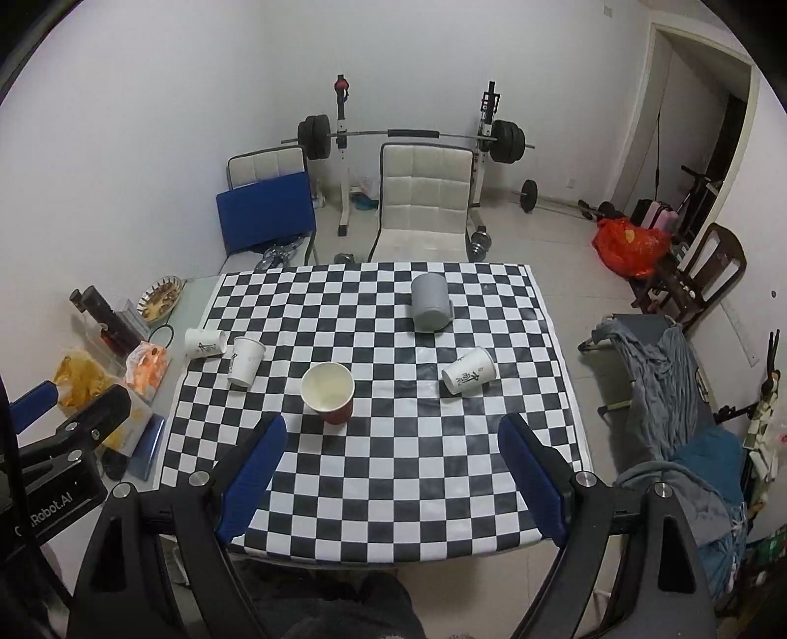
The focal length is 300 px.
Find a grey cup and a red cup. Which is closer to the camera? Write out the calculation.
Grey cup: at (433, 311), depth ≈ 63.1 cm
Red cup: at (326, 385), depth ≈ 50.4 cm
Compare the depths: 50.4 < 63.1
Closer to the camera: red cup
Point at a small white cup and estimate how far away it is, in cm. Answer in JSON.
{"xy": [200, 342], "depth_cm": 59.8}
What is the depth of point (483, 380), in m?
0.567
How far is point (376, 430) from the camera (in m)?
0.554
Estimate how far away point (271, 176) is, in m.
1.264
